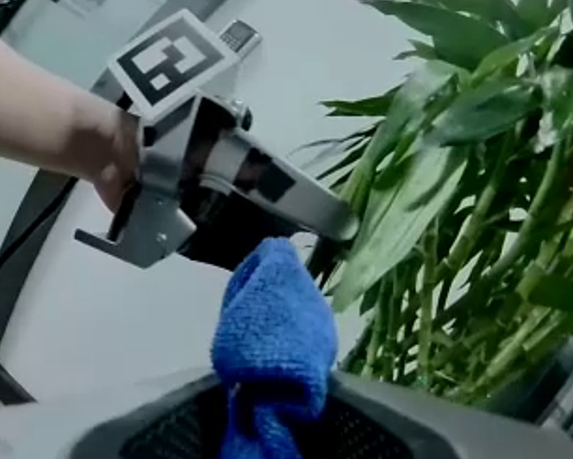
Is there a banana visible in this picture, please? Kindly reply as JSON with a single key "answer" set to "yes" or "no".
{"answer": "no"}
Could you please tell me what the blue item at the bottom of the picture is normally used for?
It is a cloth, normally used for wiping or drying things.
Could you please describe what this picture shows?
A person's hand holds a grey and black gripper-like device with a square black-and-white marker on it, beside a leafy green plant and a bunched blue cloth.
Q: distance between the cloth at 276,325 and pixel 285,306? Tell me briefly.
They're about 0.3 inches apart.
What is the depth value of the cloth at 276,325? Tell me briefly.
Close to 3.1 inches.
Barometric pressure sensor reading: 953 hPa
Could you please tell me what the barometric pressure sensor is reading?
The barometric pressure sensor is reading 953 hPa.
